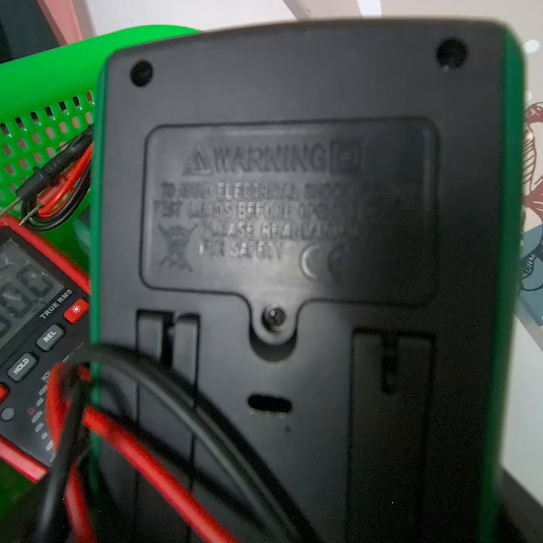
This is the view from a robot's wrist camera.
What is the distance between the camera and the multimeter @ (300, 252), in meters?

0.064 m

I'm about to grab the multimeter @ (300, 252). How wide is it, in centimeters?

7.9 cm

